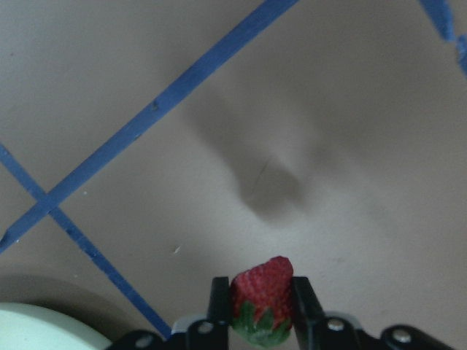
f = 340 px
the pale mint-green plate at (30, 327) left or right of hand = left
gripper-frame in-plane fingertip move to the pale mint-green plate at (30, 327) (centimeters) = left 15.9 / down 5.9
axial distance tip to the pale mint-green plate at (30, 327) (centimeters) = 7.2
